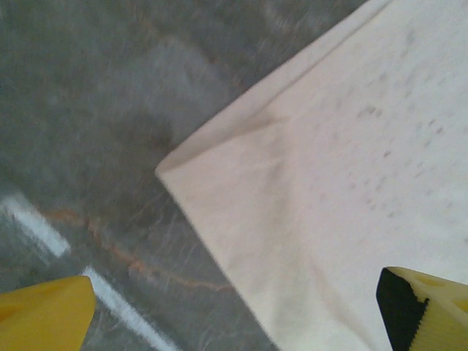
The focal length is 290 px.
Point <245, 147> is 0.0 inches above the floor.
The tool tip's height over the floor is 3.5 inches.
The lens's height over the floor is 6.8 inches.
